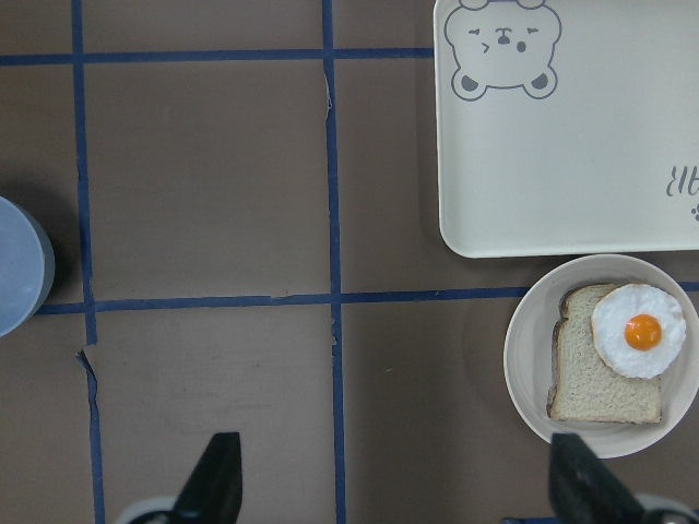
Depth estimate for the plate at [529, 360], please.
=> 507 mm.
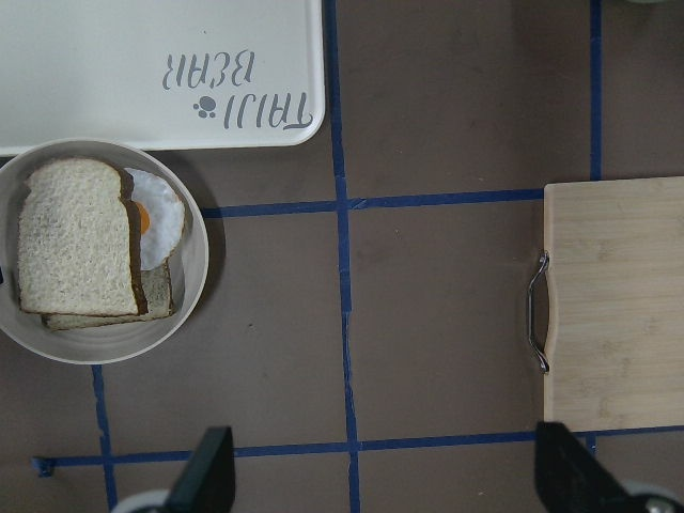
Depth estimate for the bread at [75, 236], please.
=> 430 mm.
